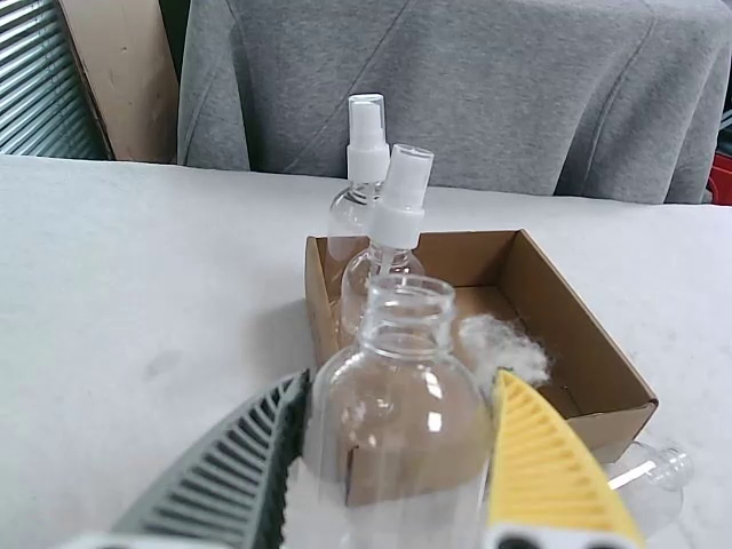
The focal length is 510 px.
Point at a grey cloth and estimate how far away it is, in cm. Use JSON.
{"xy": [458, 92], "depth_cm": 44.0}
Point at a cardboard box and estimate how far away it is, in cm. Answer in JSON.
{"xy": [573, 332], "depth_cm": 30.3}
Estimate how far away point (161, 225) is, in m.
0.411
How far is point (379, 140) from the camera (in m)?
0.271
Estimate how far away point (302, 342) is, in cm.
33.1
